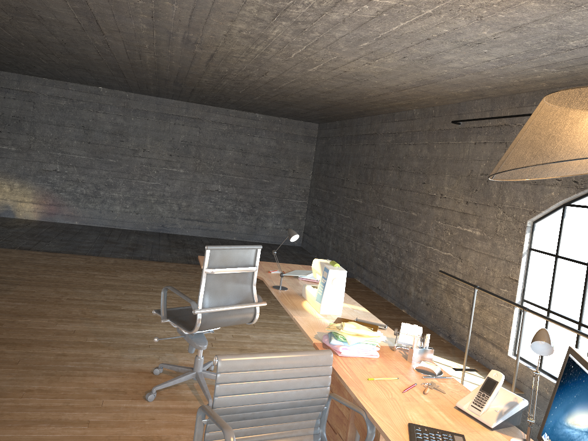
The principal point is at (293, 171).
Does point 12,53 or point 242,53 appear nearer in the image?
point 242,53

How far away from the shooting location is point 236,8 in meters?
3.27

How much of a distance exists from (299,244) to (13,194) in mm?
5507

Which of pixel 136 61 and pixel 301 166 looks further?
pixel 301 166

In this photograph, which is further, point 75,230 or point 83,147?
point 83,147

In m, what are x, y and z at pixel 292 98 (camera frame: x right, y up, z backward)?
(-0.02, 1.03, -7.20)

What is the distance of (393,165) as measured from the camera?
697 cm

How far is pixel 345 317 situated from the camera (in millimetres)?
2942

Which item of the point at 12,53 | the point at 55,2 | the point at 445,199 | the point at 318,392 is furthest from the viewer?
the point at 12,53

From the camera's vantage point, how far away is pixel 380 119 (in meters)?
7.60

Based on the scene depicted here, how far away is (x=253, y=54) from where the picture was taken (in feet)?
15.1

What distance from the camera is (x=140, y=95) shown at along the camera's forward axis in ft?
31.7

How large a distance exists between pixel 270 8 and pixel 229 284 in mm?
1757

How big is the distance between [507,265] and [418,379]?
2.72 m

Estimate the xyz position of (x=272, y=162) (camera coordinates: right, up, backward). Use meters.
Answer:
(-0.44, 0.17, -10.39)

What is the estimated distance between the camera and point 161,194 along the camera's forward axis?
32.3 ft

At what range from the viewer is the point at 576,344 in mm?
3771

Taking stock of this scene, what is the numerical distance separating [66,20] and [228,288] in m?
2.74

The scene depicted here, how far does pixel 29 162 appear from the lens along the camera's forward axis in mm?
9239

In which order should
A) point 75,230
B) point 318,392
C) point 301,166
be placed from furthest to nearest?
point 301,166, point 75,230, point 318,392

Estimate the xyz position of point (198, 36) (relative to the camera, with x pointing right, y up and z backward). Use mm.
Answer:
(-786, 1115, -4194)

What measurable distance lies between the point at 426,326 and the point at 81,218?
6.74m

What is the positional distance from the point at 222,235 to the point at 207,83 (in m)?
4.13
